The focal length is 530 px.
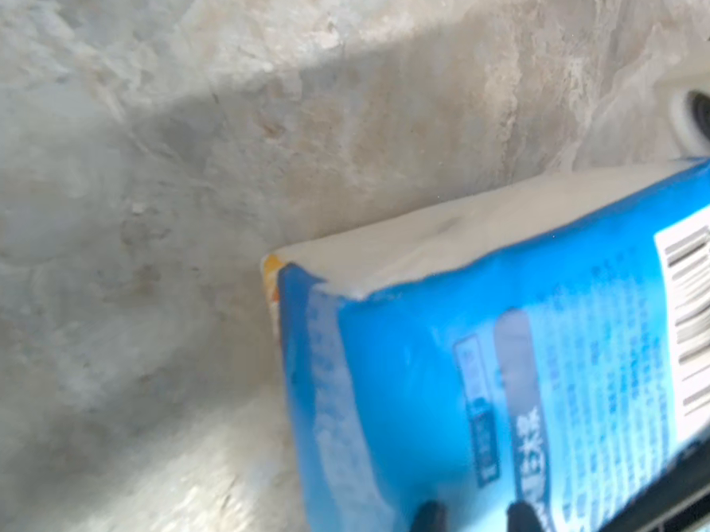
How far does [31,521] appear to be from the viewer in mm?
122

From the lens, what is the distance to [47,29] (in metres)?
0.12

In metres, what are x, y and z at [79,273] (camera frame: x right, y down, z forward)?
(-0.052, 0.001, 0.121)

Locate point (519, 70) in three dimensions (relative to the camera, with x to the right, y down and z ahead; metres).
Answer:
(0.055, -0.062, 0.169)

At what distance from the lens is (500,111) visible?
16.6cm

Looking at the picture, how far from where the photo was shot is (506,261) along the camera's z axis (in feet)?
0.30

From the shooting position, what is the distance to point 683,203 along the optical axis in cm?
9.9

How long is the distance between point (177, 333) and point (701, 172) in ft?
0.39

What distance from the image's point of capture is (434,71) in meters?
0.15

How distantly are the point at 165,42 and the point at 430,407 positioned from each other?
0.299ft

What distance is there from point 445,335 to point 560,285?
2.3 cm

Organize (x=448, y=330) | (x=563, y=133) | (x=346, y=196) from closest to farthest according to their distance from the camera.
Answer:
(x=448, y=330)
(x=346, y=196)
(x=563, y=133)

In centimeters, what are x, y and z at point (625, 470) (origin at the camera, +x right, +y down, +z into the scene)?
(5.4, 3.8, 10.0)

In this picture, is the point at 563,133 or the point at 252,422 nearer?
the point at 252,422

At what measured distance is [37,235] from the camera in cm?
11.8

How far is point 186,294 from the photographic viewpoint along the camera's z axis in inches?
5.12

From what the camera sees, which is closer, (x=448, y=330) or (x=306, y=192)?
(x=448, y=330)

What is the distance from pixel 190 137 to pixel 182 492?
0.07 m

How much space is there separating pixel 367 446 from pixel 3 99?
8.9 cm

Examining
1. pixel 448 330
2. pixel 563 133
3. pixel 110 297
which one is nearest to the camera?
pixel 448 330

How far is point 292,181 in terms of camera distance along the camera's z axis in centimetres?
13.8

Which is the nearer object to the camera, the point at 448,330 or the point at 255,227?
the point at 448,330
